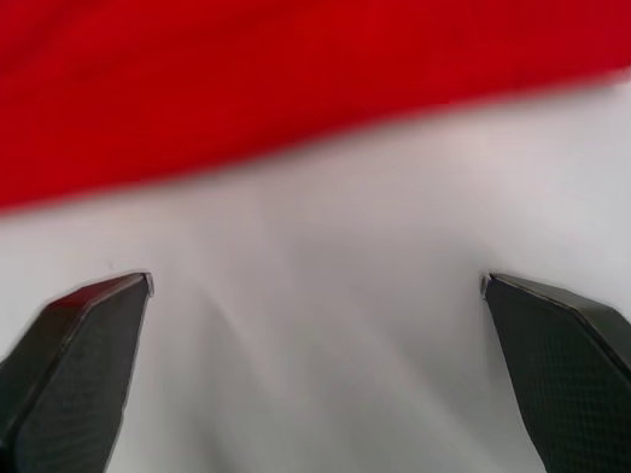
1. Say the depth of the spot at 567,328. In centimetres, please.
about 7.3 centimetres
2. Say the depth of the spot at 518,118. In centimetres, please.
about 10.5 centimetres
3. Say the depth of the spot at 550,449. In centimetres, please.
about 7.7 centimetres
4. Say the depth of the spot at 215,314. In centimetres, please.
about 13.2 centimetres
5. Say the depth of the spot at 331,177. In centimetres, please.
about 12.0 centimetres
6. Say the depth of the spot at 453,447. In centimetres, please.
about 10.2 centimetres
